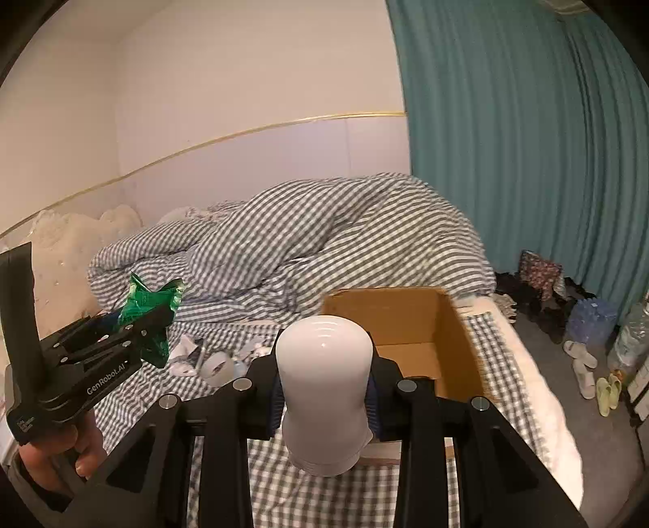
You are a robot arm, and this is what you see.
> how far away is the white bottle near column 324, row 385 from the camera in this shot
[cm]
8.0 cm
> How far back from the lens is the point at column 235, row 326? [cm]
65.0 cm
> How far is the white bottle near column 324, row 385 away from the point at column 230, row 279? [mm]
591 mm
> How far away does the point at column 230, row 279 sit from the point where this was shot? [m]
0.619 m
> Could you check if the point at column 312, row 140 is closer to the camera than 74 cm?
no
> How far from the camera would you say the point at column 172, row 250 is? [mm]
725 mm
